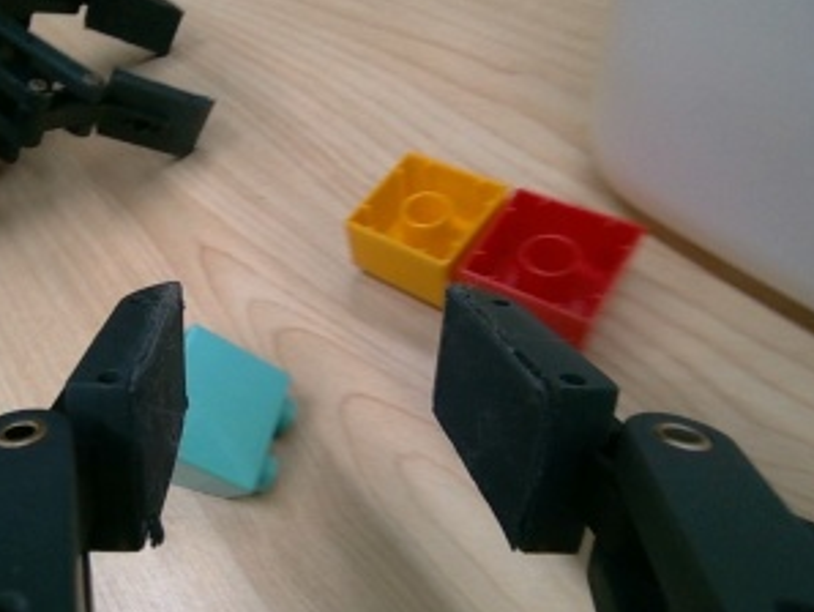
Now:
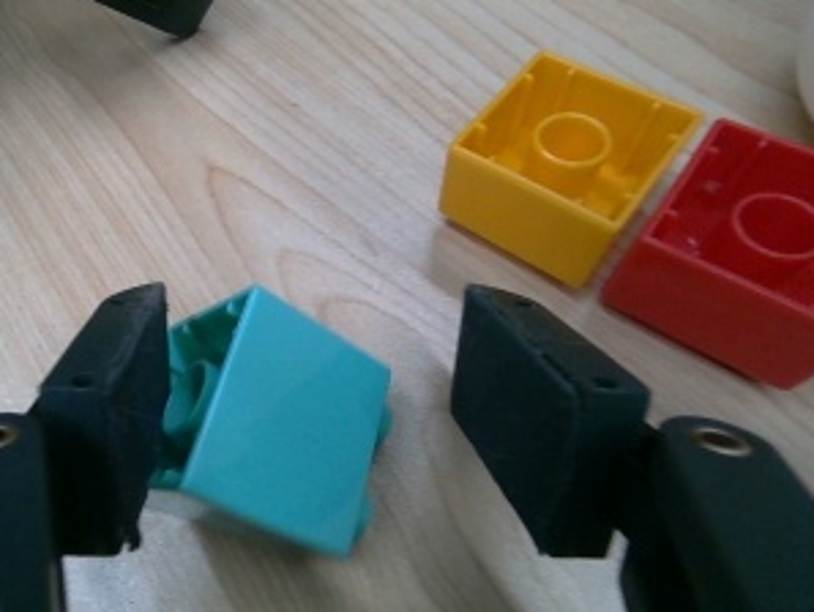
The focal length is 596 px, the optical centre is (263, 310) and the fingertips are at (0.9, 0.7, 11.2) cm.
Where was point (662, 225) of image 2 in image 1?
[474, 261]
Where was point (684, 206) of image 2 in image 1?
[489, 248]
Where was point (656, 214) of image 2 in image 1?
[466, 254]
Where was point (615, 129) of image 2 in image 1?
[455, 200]
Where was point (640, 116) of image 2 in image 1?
[469, 190]
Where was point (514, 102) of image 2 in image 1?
[390, 188]
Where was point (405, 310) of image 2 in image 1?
[333, 333]
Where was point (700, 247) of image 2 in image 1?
[498, 273]
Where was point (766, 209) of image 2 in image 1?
[542, 244]
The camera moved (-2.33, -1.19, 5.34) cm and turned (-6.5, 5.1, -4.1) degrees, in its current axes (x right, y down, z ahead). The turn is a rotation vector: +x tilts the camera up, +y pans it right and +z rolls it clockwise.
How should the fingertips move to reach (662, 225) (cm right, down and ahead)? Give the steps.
In image 1: (474, 261)
Lens distortion: small
With the camera's turn undone = (474, 261) rotated by (6.5, -5.1, 4.1) degrees = (424, 208)
Disparity in x = 424 − 662 = -238 px
Pixels from centre = 424 − 263 = 161 px
Depth = (focal length × move right − pixels from centre × move ahead) / disparity = (596 × (-2.33) − 161 × 5.34) / (-238) = (-1388.68 − 859.74) / (-238) = -2248.42 / (-238) = 9.4 cm
Right of the camera = (x − centre x) × depth / focal length = (662 − 263) × 9.4 / 596 = 6.3 cm
Down from the camera = (y − centre y) × depth / focal length = (225 − 310) × 9.4 / 596 = -1.3 cm
Offset = (right, down, depth) − fingertips = (6.3, -1.3, 9.4) − (0.9, 0.7, 11.2) = (5.4, -2.0, -1.8) cm
Between the fingers? no
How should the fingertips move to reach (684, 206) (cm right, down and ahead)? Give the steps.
In image 1: (489, 248)
Lens distortion: small
With the camera's turn undone = (489, 248) rotated by (6.5, -5.1, 4.1) degrees = (439, 196)
Disparity in x = 439 − 684 = -245 px
Pixels from centre = 439 − 263 = 176 px
Depth = (focal length × move right − pixels from centre × move ahead) / disparity = (596 × (-2.33) − 176 × 5.34) / (-245) = (-1388.68 − 939.84) / (-245) = -2328.52 / (-245) = 9.5 cm
Right of the camera = (x − centre x) × depth / focal length = (684 − 263) × 9.5 / 596 = 6.7 cm
Down from the camera = (y − centre y) × depth / focal length = (206 − 310) × 9.5 / 596 = -1.7 cm
Offset = (right, down, depth) − fingertips = (6.7, -1.7, 9.5) − (0.9, 0.7, 11.2) = (5.8, -2.4, -1.7) cm
Between the fingers? no
